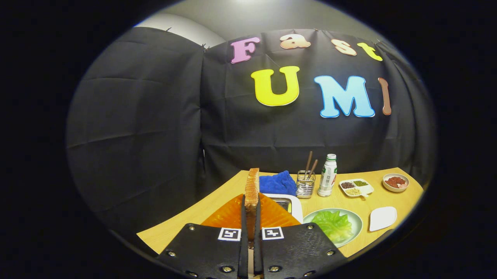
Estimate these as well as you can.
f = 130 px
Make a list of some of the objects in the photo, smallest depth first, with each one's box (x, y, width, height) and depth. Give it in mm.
white divided dish: [262, 193, 41, 31], 189 mm
white bottle: [317, 154, 20, 43], 410 mm
wire utensil holder: [296, 170, 19, 28], 443 mm
blue towel: [259, 170, 38, 26], 490 mm
yellow letter U: [251, 66, 48, 40], 747 mm

